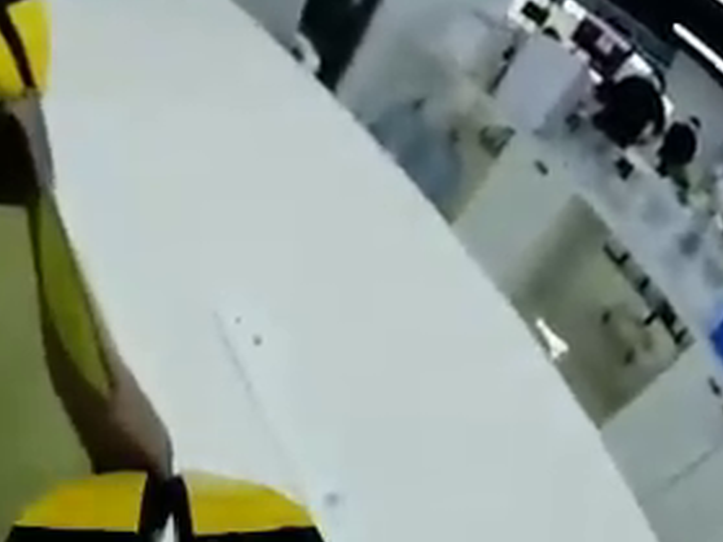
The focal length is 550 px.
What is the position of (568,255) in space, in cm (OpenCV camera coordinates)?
(108.6, -6.0, 269.8)

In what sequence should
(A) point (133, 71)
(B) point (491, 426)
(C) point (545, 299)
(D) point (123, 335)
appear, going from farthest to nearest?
(C) point (545, 299) > (A) point (133, 71) > (B) point (491, 426) > (D) point (123, 335)

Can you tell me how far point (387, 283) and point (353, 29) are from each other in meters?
2.29

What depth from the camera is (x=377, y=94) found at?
3.03m

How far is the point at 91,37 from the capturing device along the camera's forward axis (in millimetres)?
935

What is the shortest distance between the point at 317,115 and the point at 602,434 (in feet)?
5.67

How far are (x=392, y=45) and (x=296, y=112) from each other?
1.99 meters

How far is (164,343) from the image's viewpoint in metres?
0.53

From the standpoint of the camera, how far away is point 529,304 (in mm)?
2900

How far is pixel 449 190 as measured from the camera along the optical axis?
2.79 m

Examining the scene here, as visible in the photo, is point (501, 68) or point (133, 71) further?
point (501, 68)

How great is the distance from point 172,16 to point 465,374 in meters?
1.09

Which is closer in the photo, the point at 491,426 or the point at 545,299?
the point at 491,426

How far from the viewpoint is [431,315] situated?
2.788 feet

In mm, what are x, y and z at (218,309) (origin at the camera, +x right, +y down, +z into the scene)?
(-161, 45, 611)

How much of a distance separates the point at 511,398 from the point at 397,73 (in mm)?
2499

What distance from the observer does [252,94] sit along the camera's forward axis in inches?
42.86

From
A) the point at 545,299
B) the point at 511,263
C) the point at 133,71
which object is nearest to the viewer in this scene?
the point at 133,71

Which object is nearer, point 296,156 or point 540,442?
point 540,442

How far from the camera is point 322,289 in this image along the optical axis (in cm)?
74.6

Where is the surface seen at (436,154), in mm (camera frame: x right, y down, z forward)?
(405, -577, 2775)

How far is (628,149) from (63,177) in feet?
14.63

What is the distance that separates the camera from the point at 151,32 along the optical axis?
1.09 meters
